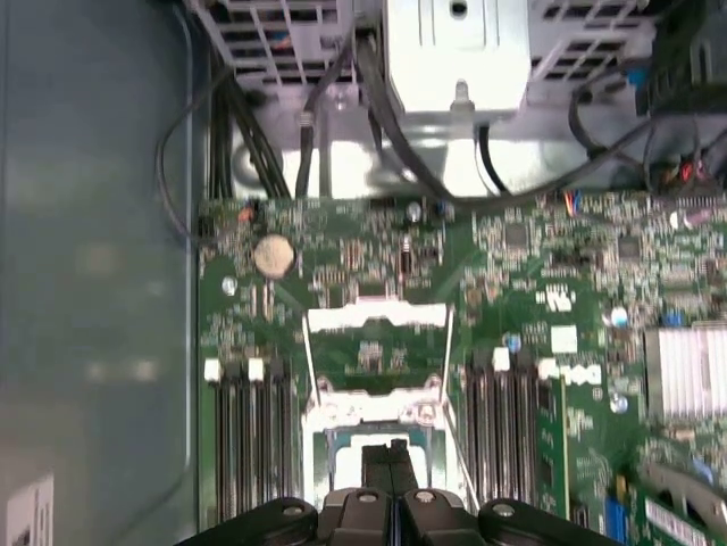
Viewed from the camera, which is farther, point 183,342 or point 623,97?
point 623,97

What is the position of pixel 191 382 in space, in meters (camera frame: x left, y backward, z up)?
(0.084, -0.222, -0.052)

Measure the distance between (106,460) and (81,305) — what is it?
5.3cm

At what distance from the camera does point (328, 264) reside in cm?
23.0

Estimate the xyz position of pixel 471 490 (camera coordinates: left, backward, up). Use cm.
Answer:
(-5.4, -22.0, -10.5)

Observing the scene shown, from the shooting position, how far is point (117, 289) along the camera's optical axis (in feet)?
0.521

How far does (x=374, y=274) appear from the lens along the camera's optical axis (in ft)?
0.752

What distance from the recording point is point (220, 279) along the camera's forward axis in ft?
0.753

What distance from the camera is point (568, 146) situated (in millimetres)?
246

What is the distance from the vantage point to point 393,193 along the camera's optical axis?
0.804ft

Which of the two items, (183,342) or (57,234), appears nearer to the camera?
(57,234)

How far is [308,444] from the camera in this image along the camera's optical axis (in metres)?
0.222

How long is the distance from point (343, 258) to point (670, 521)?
0.587 ft

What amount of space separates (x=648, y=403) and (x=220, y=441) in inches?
8.45

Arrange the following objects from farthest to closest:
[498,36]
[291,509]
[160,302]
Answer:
[160,302]
[498,36]
[291,509]

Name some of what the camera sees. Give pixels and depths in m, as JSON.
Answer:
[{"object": "cpu cover", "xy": [379, 308], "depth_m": 0.227}]

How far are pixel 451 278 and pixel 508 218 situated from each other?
42 mm

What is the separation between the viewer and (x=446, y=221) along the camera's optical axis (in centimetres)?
23.1
